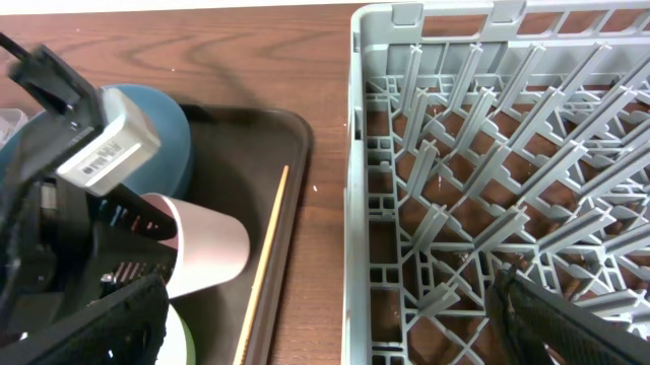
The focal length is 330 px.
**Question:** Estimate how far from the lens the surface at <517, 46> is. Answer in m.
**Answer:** Close to 0.338 m.

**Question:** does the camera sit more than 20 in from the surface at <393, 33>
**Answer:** No.

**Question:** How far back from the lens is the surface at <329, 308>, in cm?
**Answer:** The camera is 28.1 cm from the surface at <329, 308>.

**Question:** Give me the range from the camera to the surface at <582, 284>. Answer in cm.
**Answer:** That's 25.7 cm.

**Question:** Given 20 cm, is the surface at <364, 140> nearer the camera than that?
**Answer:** No.

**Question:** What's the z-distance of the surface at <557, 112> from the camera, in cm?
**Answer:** Maybe 34.3 cm.

